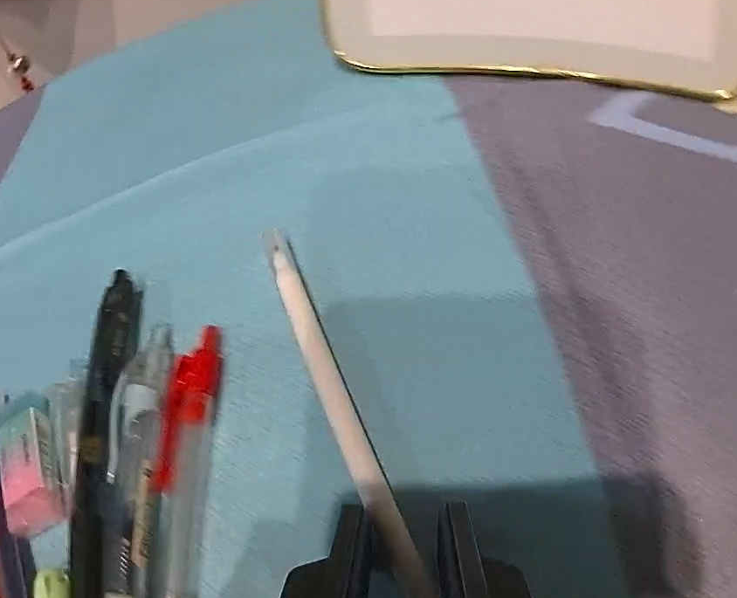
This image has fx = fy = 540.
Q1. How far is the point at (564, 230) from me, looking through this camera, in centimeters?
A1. 16.2 cm

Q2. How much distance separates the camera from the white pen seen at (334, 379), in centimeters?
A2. 14.6 cm

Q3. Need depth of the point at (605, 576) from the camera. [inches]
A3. 4.1 in

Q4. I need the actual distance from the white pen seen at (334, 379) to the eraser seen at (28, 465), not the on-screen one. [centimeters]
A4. 10.4 cm

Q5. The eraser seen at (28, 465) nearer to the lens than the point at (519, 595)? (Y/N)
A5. N

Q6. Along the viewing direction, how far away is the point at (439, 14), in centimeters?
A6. 20.5 cm

